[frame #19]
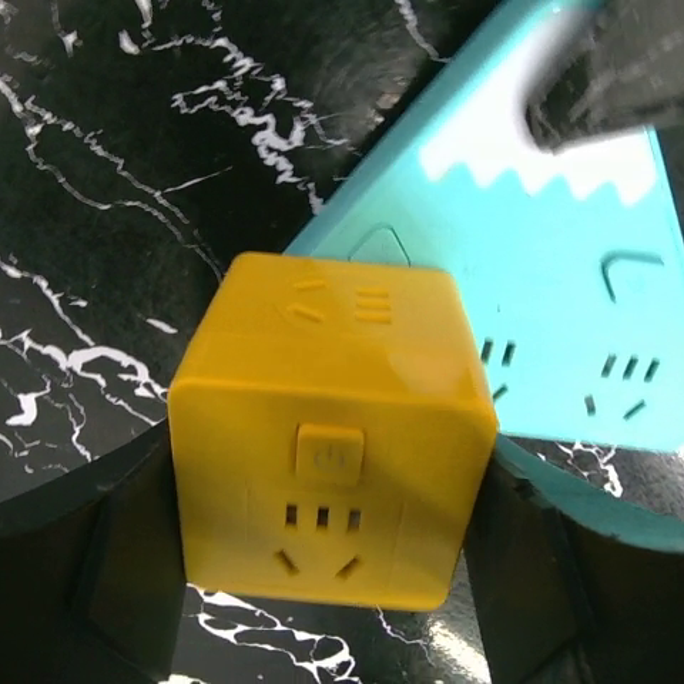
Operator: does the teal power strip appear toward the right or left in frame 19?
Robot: right
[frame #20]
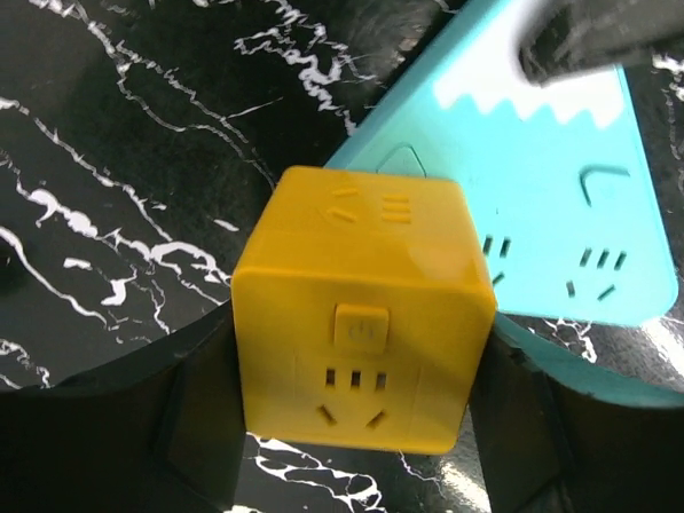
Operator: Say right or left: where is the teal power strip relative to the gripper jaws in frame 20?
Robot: right
